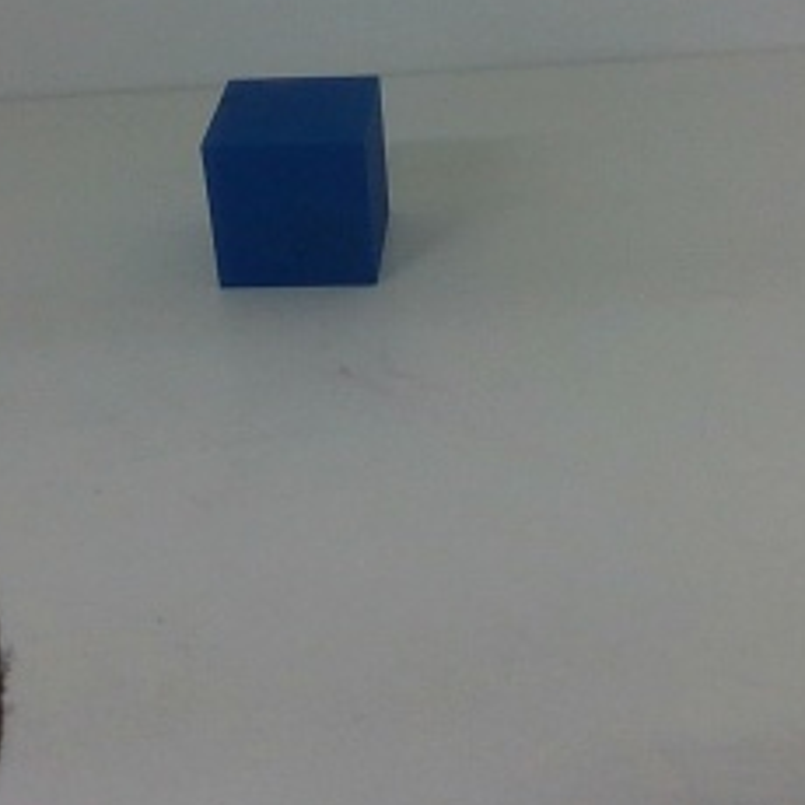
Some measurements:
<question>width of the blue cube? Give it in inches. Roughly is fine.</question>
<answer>about 2 inches</answer>
